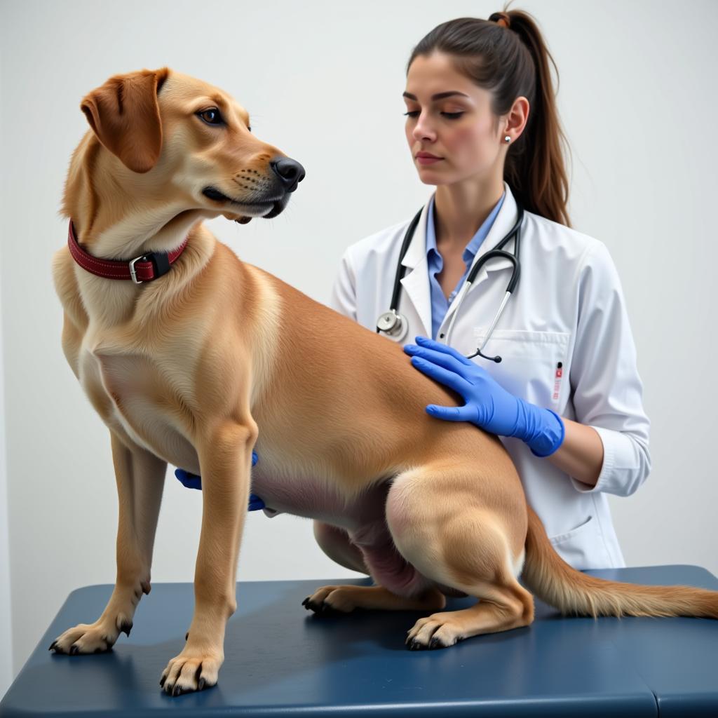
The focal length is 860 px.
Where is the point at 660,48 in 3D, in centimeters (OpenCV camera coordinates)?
(108, -112, 310)

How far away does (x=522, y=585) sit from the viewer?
1546mm

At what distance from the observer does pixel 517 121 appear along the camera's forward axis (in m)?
1.86

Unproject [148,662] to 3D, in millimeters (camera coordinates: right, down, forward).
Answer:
(-325, 470, 1331)

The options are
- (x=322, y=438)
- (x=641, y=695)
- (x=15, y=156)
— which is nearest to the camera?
(x=641, y=695)

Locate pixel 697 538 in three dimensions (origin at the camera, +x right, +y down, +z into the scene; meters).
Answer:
(1.27, 0.67, 3.23)

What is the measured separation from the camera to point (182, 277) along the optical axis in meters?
1.27

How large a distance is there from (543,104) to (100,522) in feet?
6.74

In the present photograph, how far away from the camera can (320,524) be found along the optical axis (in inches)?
69.2

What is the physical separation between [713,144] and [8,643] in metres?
3.09

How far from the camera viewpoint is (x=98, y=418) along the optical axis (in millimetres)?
2963

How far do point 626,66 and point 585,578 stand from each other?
86.9 inches

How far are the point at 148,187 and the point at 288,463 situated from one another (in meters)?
0.49

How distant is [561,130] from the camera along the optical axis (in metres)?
2.02

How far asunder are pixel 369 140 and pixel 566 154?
69 centimetres

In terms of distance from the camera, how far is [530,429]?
63.9 inches

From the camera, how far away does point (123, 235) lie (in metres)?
1.24

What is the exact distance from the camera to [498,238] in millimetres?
1851

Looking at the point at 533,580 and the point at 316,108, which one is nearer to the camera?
the point at 533,580

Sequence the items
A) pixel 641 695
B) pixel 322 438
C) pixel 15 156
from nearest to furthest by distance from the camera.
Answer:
pixel 641 695 → pixel 322 438 → pixel 15 156

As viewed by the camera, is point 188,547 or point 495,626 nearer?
point 495,626

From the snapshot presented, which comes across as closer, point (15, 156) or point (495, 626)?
point (495, 626)

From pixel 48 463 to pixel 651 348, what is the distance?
2202 mm
